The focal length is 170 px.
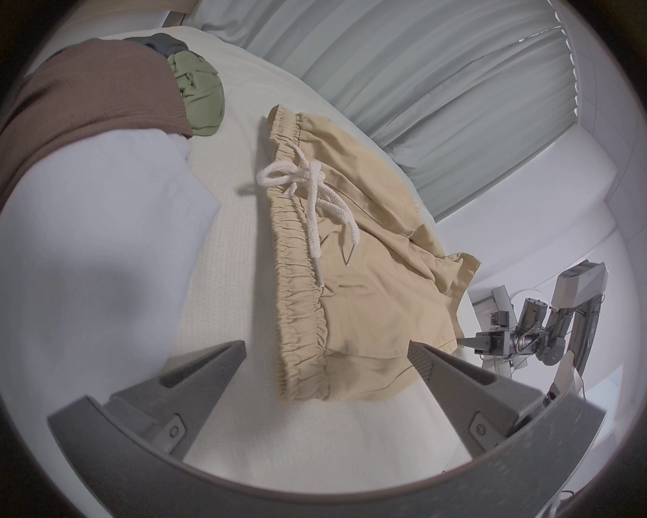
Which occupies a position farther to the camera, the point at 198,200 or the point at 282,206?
the point at 282,206

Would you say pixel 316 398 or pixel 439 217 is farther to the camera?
pixel 439 217

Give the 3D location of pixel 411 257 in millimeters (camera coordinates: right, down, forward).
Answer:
(129, -3, 240)

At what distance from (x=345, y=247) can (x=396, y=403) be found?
15.5cm

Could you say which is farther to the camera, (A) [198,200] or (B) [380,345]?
(B) [380,345]

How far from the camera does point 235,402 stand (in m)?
0.064

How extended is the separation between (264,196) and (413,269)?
24.2 cm

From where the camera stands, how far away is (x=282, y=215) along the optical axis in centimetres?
12.2

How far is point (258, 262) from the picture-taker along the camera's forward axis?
110mm

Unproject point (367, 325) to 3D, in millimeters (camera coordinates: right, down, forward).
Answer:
(36, 54, 135)

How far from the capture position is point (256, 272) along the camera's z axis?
0.348ft

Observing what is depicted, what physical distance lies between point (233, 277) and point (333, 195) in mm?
105

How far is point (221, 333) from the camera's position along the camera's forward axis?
7.7cm

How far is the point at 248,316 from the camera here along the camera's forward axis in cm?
9.0

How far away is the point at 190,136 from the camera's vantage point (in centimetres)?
9.7

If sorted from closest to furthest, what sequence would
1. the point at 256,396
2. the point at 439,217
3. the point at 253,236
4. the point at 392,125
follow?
the point at 256,396 → the point at 253,236 → the point at 392,125 → the point at 439,217

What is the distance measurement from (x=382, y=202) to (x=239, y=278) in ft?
0.538

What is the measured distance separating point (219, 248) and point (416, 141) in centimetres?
152.5

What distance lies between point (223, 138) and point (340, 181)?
12.6 cm

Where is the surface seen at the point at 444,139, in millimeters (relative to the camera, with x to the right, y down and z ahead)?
(951, -943, 1029)

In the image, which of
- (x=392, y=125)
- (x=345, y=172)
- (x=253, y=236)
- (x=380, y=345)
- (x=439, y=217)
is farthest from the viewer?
(x=439, y=217)

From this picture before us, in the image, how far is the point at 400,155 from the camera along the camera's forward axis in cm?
118.2

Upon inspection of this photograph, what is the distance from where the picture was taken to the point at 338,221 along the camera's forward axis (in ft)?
0.483
